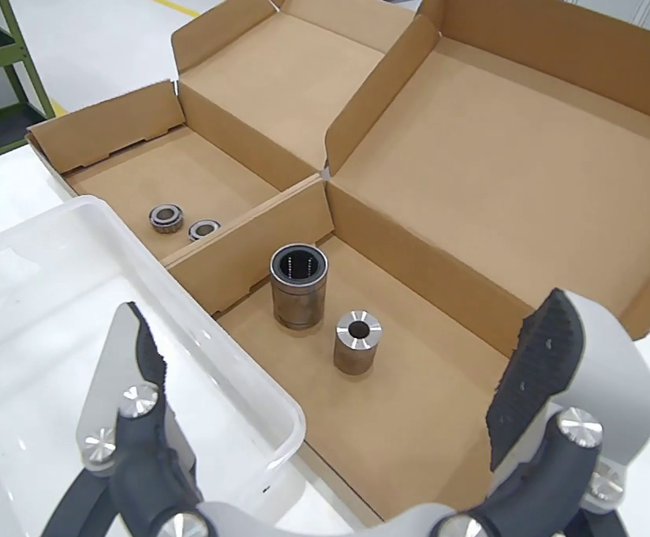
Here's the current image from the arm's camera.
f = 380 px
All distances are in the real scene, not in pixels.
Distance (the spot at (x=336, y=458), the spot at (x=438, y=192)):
10.2 in
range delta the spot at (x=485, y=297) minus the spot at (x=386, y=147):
-2.5 in
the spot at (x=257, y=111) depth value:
19.6 in
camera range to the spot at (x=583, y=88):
13.3 in
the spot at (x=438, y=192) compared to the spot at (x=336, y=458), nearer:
the spot at (x=336, y=458)
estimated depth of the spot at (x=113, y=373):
3.6 in
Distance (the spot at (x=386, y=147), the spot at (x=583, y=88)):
7.6 in
